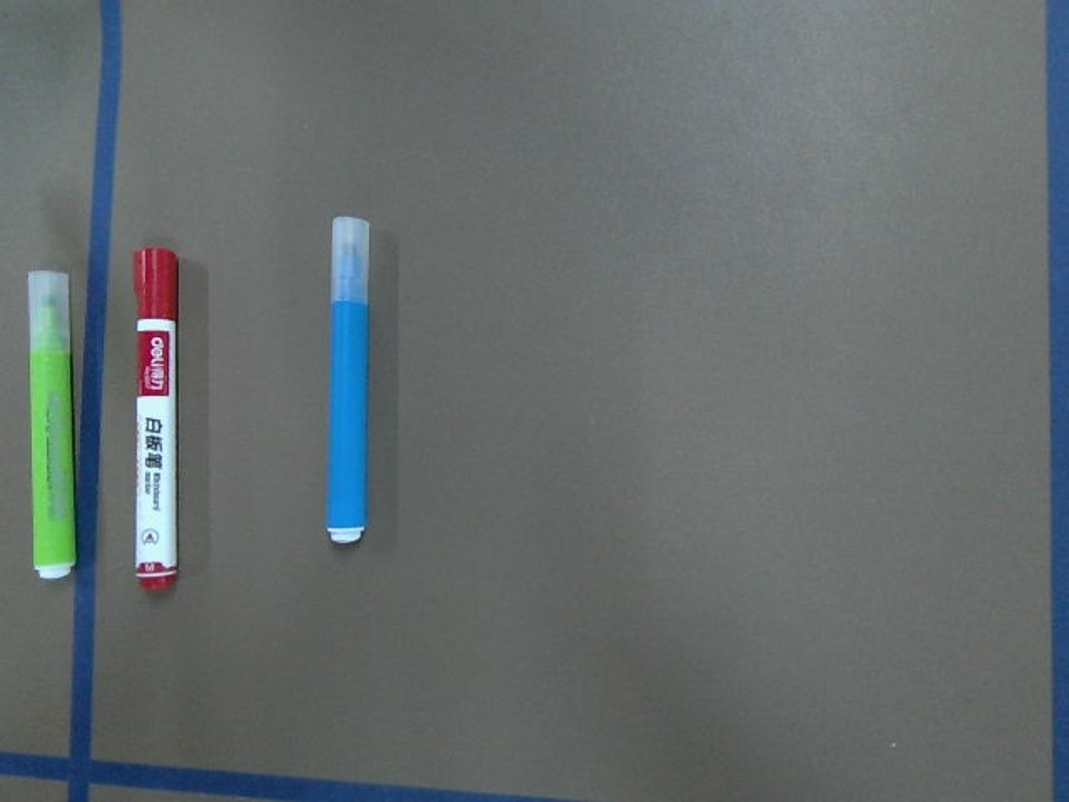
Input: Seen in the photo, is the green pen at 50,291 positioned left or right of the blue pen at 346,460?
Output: left
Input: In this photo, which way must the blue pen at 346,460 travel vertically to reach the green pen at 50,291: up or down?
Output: up
